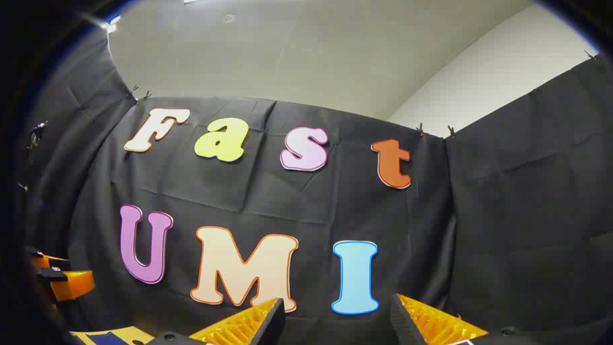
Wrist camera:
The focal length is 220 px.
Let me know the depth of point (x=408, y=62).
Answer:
1.518 meters
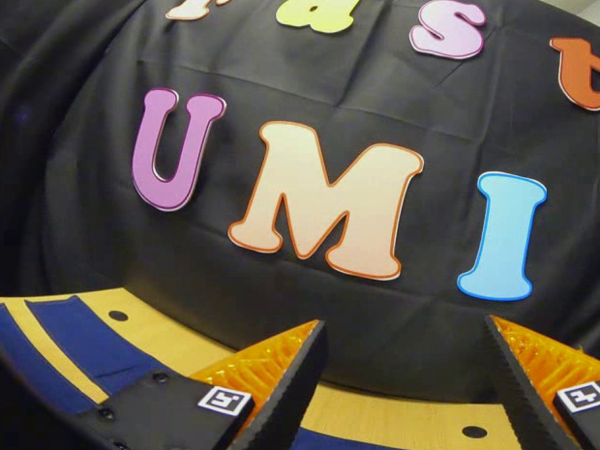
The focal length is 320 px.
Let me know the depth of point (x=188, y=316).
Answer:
0.723 meters
